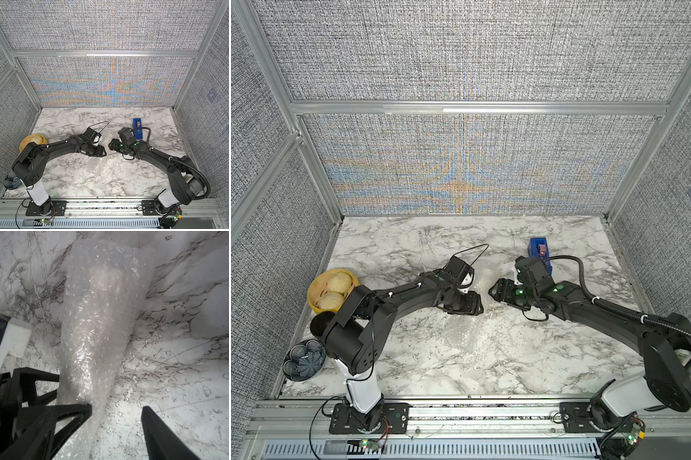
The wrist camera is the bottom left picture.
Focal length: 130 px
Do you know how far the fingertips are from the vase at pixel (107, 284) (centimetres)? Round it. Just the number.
11

